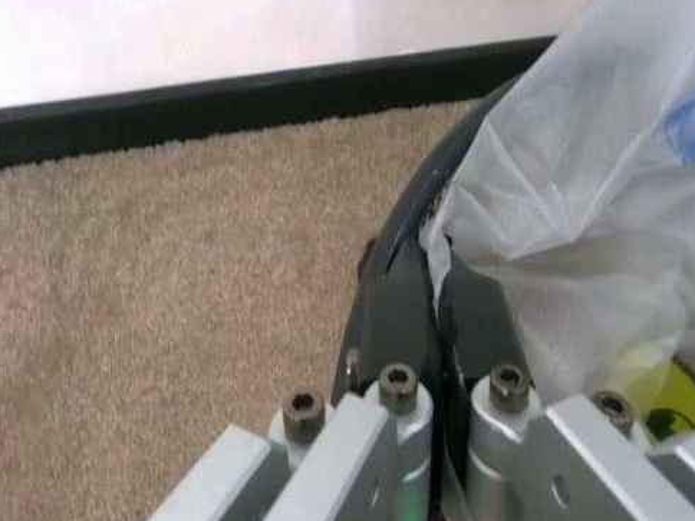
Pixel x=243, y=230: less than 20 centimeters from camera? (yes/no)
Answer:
No.
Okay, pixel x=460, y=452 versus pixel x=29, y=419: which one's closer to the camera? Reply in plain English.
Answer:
In the comparison between pixel x=460, y=452 and pixel x=29, y=419, the closer to the camera is pixel x=460, y=452.
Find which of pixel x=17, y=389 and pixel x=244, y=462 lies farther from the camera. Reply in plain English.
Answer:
Depth comparison of pixel x=17, y=389 and pixel x=244, y=462: the farther is pixel x=17, y=389.
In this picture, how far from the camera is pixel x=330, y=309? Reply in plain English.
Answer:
Pixel x=330, y=309 appears at a camera distance of 40.8 centimeters.
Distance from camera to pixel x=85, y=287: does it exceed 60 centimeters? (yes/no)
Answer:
No.
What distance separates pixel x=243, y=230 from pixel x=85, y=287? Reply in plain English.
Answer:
The Euclidean distance from pixel x=243, y=230 to pixel x=85, y=287 measures 13.7 centimeters.
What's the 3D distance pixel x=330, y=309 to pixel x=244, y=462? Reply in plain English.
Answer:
The 3D distance between pixel x=330, y=309 and pixel x=244, y=462 comes to 33.2 centimeters.
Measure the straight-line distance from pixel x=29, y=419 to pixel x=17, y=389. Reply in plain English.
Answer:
The direct distance between pixel x=29, y=419 and pixel x=17, y=389 works out to 2.4 centimeters.
